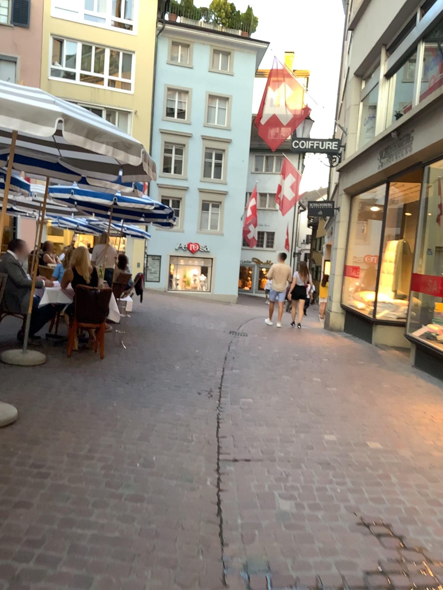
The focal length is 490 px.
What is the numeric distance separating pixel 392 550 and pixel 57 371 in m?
3.61

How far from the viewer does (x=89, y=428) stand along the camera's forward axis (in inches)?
143

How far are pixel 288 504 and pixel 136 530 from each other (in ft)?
2.92

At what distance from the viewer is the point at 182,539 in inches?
94.2

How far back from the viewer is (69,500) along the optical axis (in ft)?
8.58

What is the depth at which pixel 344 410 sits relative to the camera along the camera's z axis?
14.9ft

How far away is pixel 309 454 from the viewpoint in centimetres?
355

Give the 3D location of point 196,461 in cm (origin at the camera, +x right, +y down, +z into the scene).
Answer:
(-17, 117, 333)

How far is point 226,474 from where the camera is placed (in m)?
3.16

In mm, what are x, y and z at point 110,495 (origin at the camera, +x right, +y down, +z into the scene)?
(-605, 1141, 2715)

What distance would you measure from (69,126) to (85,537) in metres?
2.13

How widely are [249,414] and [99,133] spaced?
8.83 feet

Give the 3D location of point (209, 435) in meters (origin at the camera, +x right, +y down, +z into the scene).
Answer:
(-0.08, 1.14, 3.82)

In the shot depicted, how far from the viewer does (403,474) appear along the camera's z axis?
3.27 meters

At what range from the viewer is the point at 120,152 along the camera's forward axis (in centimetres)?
294

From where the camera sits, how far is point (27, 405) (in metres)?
3.92
